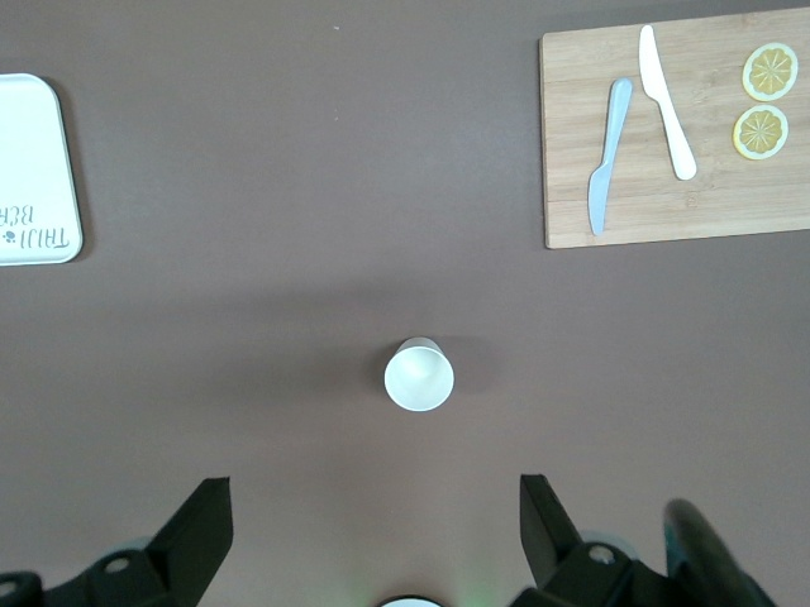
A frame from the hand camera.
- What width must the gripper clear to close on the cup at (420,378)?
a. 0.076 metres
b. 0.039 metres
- a
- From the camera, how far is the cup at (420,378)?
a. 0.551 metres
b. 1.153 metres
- a
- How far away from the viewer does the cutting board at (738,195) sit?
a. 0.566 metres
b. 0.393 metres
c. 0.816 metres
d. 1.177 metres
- a
